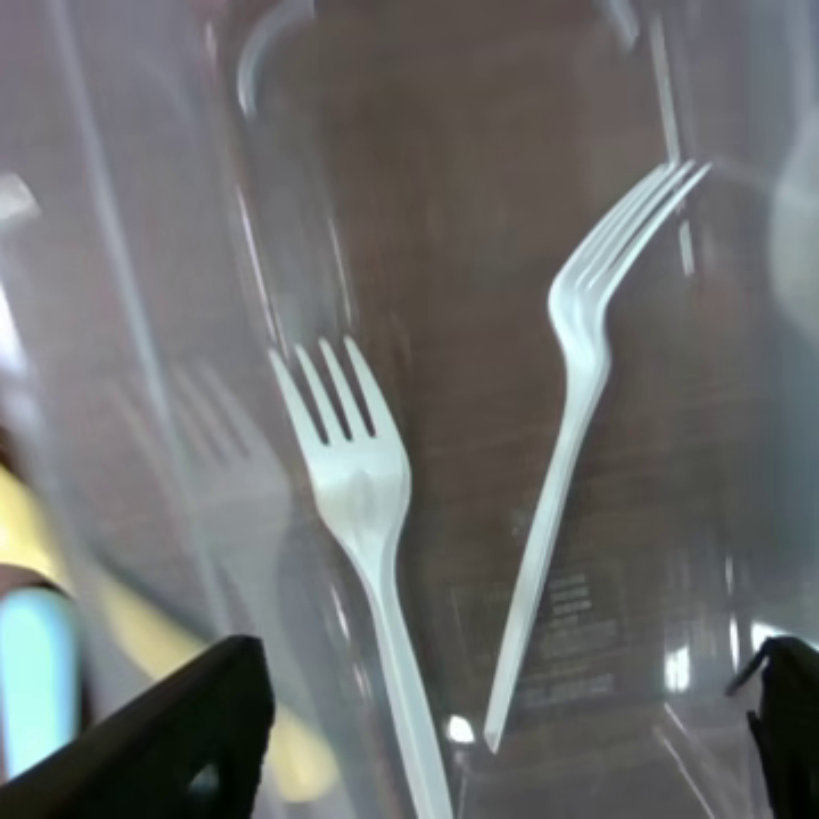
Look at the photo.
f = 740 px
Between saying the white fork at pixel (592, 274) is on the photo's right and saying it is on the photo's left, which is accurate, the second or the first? the first
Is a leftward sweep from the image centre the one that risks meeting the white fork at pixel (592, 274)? no
